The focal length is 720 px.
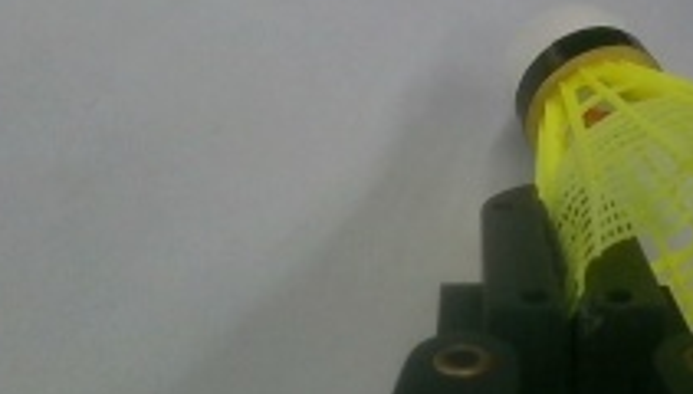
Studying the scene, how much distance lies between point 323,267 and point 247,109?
36mm

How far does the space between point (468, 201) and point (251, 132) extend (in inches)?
1.72

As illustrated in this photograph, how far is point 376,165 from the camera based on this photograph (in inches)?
5.58

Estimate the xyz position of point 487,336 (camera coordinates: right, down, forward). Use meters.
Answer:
(0.015, 0.015, 0.074)

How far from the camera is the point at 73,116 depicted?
13.8cm

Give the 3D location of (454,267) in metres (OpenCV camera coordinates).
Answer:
(0.020, 0.013, 0.132)

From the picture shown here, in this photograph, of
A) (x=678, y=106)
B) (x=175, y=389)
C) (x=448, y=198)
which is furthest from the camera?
(x=448, y=198)

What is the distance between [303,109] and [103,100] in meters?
0.036

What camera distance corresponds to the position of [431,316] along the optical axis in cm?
12.5

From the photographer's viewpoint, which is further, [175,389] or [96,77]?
[96,77]

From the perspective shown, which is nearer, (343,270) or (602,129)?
(602,129)

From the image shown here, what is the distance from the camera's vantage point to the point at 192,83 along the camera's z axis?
0.146 metres

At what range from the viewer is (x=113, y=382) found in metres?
0.114

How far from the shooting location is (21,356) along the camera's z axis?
115 millimetres

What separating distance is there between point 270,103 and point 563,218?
72mm

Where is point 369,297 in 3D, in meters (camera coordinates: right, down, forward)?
(0.004, 0.018, 0.126)

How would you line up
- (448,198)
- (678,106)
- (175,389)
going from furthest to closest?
1. (448,198)
2. (175,389)
3. (678,106)

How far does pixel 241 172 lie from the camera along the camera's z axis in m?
0.137

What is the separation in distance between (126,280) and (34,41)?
5.4 centimetres

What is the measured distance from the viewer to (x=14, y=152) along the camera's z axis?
0.435ft

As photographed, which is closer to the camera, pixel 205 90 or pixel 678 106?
pixel 678 106

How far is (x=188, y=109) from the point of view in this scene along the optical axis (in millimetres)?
142
